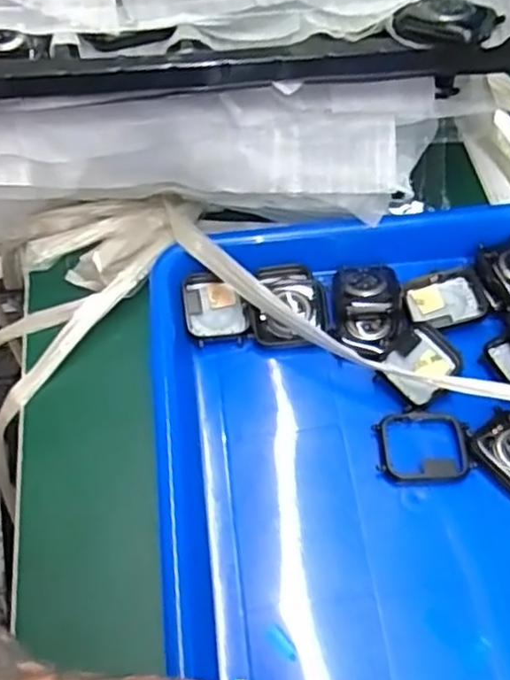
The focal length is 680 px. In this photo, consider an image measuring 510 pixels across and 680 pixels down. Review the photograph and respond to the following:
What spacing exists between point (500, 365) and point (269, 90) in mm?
189

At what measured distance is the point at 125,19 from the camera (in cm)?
33.5

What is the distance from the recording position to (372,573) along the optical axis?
315 mm

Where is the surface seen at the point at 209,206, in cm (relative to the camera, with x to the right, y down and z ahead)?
(-2.9, -8.5, 43.7)

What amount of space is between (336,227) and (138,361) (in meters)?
0.141

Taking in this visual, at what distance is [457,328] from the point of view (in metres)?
0.379

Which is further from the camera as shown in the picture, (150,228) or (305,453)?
(150,228)

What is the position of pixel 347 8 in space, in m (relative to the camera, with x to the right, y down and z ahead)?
(0.045, -0.161, 0.340)

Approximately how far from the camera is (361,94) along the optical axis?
35.3 centimetres

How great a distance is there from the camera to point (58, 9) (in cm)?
33.1

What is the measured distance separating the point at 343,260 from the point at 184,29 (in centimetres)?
15.4

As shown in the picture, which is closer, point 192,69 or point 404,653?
point 404,653

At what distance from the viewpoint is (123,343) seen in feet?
1.326

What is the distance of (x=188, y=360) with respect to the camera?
0.380 meters

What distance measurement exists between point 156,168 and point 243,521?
0.643 ft

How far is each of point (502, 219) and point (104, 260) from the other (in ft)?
0.764

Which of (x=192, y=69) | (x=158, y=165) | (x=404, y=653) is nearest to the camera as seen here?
(x=404, y=653)

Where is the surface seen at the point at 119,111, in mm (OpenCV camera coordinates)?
(-70, -118, 357)

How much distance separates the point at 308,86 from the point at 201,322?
13.8cm

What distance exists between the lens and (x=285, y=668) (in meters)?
0.296

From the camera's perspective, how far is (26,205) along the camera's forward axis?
426 millimetres

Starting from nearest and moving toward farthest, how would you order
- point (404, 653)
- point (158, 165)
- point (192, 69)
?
point (404, 653), point (192, 69), point (158, 165)
